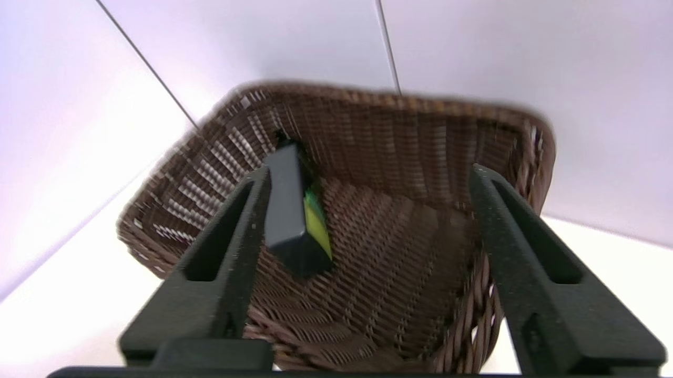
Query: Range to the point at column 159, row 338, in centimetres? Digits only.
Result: 6.7
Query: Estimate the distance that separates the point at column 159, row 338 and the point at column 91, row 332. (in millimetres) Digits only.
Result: 380
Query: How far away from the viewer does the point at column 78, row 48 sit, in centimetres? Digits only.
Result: 41.6
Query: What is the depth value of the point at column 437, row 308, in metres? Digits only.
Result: 0.289
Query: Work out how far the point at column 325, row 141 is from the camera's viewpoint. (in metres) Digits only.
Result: 0.387
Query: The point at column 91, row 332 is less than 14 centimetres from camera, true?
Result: no
